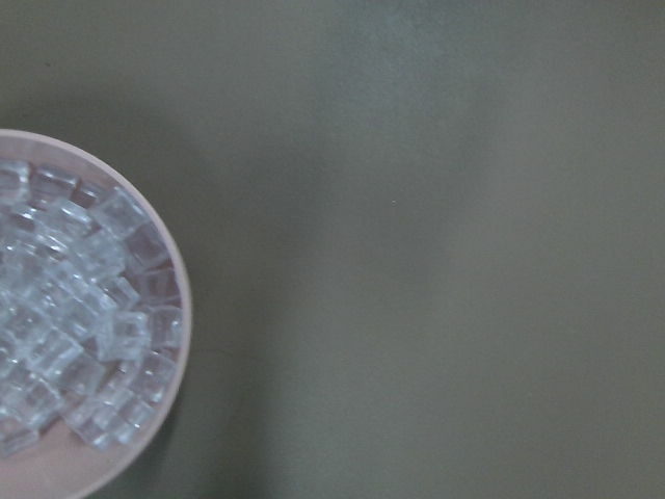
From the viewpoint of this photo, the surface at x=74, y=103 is 13.3 inches away.
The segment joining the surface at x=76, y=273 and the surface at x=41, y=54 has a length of 6.8 inches.
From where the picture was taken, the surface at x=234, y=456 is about 13.4 inches away.
